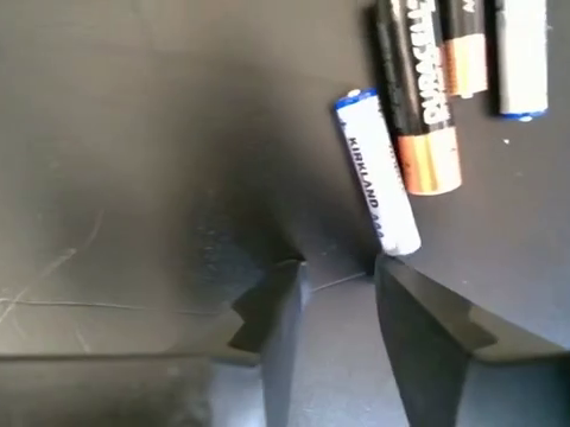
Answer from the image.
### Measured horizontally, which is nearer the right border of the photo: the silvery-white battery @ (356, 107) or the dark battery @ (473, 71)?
The dark battery

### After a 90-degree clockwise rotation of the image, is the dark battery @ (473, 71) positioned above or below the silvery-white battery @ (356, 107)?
Below

